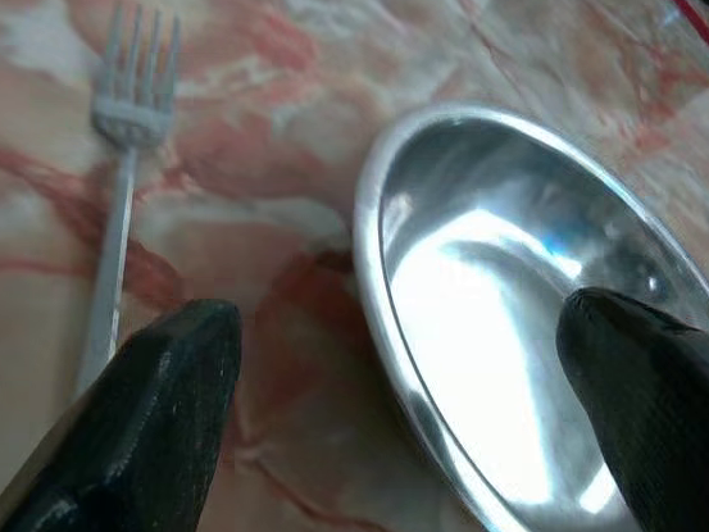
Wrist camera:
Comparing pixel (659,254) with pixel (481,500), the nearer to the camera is pixel (481,500).
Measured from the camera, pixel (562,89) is 38.1 centimetres away.
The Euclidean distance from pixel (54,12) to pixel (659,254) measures 24.7 centimetres.
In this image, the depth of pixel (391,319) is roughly 12.3 centimetres.
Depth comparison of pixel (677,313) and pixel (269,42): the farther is pixel (269,42).
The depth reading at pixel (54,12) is 18.5 centimetres.
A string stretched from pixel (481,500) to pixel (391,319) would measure 4.4 centimetres.
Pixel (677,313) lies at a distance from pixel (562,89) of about 23.2 centimetres.
